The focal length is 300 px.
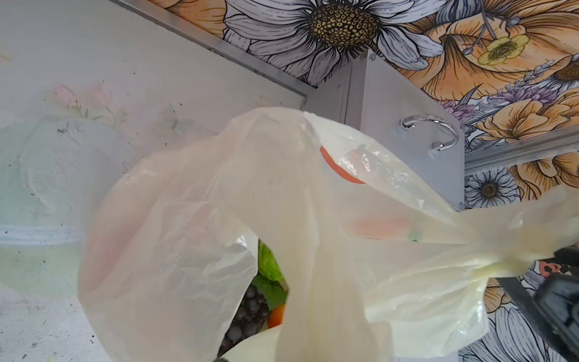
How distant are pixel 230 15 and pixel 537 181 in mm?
755

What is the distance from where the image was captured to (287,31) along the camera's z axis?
0.495 m

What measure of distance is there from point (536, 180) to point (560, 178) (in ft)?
0.139

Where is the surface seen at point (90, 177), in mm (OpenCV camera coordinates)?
(-239, -2, 356)

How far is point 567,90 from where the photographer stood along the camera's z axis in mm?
564

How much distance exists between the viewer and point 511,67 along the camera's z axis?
0.526 m

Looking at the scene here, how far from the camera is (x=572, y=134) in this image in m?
0.667

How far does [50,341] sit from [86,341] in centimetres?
3.2

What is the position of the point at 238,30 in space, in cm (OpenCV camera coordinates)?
(-8.3, -22.4, 50.2)

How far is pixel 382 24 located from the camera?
1.528 feet

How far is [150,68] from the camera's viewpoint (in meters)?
0.426

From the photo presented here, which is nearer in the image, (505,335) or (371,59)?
(371,59)

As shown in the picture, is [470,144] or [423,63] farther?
[470,144]

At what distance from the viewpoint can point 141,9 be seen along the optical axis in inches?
17.67

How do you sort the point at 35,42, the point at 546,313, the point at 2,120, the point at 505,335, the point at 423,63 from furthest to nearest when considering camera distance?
1. the point at 505,335
2. the point at 423,63
3. the point at 35,42
4. the point at 2,120
5. the point at 546,313

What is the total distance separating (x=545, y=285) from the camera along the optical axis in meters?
0.137

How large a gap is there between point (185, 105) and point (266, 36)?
174 mm

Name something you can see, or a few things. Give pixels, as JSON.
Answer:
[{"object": "green leaf", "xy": [271, 266]}]
